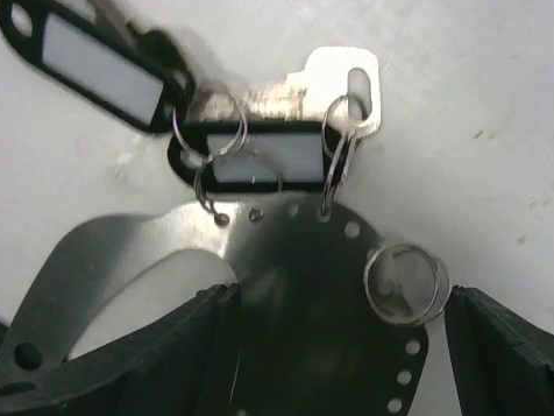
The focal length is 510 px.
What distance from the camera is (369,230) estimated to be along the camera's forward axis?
14.2cm

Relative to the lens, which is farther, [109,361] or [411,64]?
[411,64]

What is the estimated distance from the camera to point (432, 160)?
0.139 meters

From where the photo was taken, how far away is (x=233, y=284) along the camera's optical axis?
148mm

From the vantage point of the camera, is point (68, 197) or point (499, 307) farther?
point (68, 197)

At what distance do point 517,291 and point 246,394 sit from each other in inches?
3.45

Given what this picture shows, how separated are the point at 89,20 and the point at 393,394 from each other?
133 mm

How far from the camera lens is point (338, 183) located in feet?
0.468

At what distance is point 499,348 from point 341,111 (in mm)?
76

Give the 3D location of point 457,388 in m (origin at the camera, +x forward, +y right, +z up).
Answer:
(0.129, 0.049, -0.049)

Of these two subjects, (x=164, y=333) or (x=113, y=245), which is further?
(x=113, y=245)

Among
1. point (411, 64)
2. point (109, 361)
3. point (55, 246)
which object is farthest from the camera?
point (55, 246)

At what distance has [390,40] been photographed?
0.134 meters

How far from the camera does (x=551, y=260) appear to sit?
0.466ft

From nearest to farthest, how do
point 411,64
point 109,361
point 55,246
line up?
point 109,361, point 411,64, point 55,246

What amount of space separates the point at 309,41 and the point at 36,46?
71 mm

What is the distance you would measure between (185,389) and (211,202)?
57mm

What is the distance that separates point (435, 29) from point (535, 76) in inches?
1.21

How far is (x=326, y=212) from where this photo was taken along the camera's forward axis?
0.464ft

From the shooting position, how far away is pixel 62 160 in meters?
0.150

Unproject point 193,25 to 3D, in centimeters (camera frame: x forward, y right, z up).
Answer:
(13.8, -2.1, 4.8)

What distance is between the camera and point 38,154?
0.492 ft

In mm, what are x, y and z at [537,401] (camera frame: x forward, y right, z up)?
(74, 41, -31)
